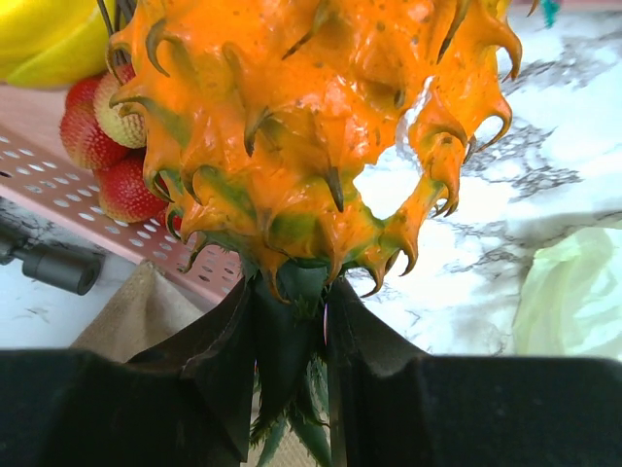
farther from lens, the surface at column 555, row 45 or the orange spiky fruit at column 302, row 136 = the surface at column 555, row 45
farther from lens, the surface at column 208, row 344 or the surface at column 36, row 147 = the surface at column 36, row 147
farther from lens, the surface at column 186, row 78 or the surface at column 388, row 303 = the surface at column 388, row 303
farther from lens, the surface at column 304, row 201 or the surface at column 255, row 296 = the surface at column 255, row 296
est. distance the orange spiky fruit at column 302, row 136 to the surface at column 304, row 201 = 14 mm
